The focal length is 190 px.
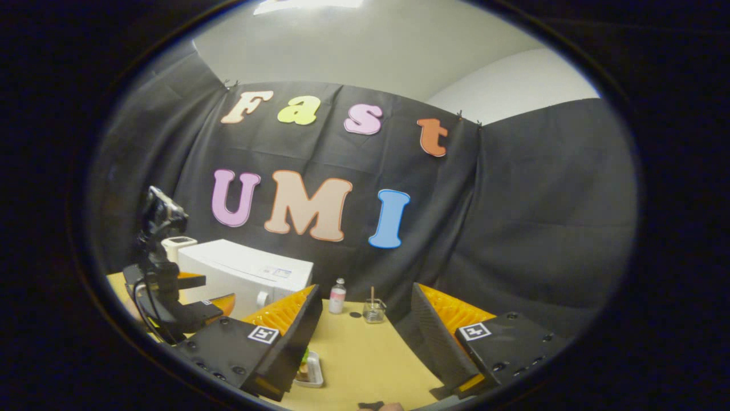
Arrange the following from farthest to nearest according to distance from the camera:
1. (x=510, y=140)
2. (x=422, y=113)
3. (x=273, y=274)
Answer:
1. (x=422, y=113)
2. (x=510, y=140)
3. (x=273, y=274)

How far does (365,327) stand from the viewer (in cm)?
61.0

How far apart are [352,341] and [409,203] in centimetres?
77.5

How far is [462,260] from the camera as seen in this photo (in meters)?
0.856

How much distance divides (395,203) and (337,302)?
0.605 metres

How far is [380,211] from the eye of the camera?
0.907 m

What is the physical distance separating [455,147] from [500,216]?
0.562m

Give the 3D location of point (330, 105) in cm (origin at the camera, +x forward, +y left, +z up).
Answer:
(88.3, 20.4, 68.2)

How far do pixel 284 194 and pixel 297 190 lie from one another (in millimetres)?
65

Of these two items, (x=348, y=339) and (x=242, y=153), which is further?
(x=242, y=153)

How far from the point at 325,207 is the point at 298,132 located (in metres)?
0.481

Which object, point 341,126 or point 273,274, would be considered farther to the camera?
point 341,126

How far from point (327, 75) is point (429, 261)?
101.63 inches

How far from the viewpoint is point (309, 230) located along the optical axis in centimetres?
82.6

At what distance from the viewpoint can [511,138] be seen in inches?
28.47

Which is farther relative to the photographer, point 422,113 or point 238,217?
point 422,113

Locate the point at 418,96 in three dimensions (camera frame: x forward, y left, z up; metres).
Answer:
(2.119, -0.777, 1.886)

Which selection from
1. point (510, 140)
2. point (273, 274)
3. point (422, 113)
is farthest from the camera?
point (422, 113)

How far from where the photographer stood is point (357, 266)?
0.865 m

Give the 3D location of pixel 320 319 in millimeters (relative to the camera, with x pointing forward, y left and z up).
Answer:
(617, 187, -516)

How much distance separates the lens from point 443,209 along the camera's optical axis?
36.66 inches

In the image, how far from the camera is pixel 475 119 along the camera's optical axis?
1.115 meters

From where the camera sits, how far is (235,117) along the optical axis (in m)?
0.764
